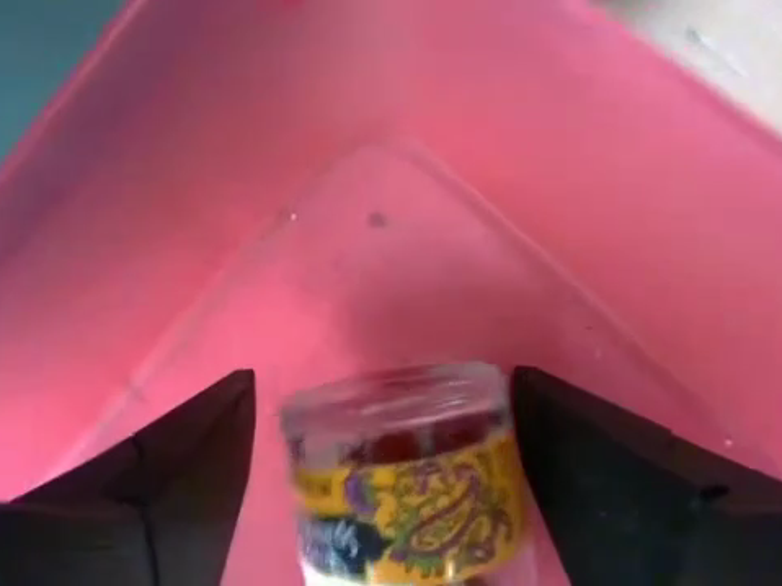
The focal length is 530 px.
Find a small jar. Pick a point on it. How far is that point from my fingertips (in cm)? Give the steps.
Where the fingertips would meet: pixel (385, 389), depth ≈ 11.0 cm
Small jar: pixel (405, 472), depth ≈ 8.3 cm
Forward = object depth - fingertip depth = 8.3 - 11.0 = -2.7 cm
Right of the fingertips ≈ 0.1 cm
Down from the fingertips ≈ 0.8 cm
Distance = sqrt(forward^2 + right^2 + down^2) = sqrt((-2.7)^2 + 0.1^2 + 0.8^2) = 2.8 cm
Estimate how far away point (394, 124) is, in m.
0.11
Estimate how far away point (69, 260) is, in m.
0.12
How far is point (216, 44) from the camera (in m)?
0.12
